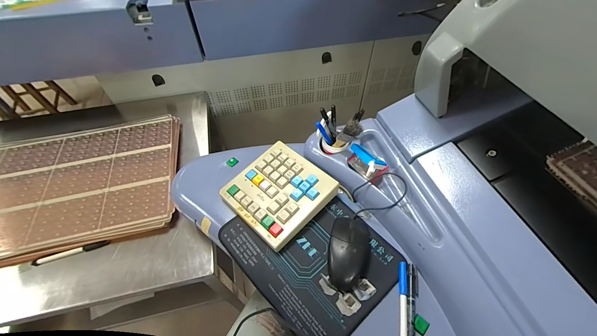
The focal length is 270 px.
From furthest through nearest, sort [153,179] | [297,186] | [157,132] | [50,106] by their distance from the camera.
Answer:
[50,106] → [157,132] → [153,179] → [297,186]

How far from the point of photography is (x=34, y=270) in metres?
0.54

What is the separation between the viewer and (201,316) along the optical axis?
1015mm

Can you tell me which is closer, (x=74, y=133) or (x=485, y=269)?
(x=485, y=269)

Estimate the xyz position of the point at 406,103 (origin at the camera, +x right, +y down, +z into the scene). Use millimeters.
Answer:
(205, -122, 506)

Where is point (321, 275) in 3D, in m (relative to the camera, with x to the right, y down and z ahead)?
(0.036, 0.166, 0.413)

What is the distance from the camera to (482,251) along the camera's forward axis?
35.7cm

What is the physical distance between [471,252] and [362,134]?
0.26 metres

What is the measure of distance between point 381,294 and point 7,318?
0.68 metres

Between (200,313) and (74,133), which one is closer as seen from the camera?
(74,133)

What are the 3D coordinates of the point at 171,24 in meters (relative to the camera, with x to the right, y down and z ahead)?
(-0.324, -0.366, 0.683)

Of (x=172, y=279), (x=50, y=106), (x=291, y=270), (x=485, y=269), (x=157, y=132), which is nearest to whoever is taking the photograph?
(x=485, y=269)

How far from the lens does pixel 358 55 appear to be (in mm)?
923

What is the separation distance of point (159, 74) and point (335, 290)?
0.80 metres

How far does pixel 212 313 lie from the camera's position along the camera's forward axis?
1023mm

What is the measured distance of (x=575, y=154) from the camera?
36.3cm

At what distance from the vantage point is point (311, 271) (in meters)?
0.42

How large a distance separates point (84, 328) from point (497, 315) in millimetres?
859

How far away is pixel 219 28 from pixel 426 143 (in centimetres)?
58.3

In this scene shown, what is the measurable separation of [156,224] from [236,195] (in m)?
0.23

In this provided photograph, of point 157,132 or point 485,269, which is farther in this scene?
point 157,132

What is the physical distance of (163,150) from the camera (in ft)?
2.29

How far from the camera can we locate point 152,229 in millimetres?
581
